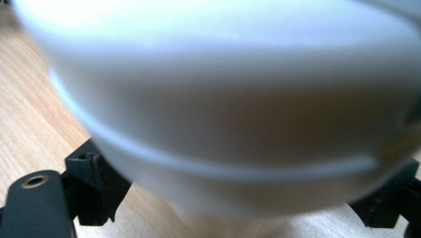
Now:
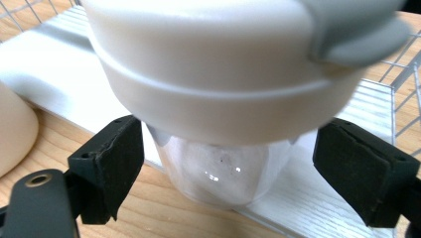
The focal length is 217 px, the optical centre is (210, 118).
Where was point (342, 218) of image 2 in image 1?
out of view
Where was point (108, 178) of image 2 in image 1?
on the gripper
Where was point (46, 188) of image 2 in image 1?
on the gripper
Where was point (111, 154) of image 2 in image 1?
on the gripper
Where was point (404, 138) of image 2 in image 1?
out of view
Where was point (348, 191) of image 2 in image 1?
on the gripper
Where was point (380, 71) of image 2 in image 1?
out of view
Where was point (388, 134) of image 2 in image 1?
out of view
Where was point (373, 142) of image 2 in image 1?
on the gripper
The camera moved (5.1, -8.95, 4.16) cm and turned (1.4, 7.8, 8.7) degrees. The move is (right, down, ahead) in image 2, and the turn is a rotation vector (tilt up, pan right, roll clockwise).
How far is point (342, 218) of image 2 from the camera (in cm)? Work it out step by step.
Same point in image 1: out of view, so can't triangulate
Depth: about 12.1 cm
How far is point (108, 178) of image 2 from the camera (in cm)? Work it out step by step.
Same point in image 1: it moves with the camera, so can't triangulate
Depth: about 6.7 cm
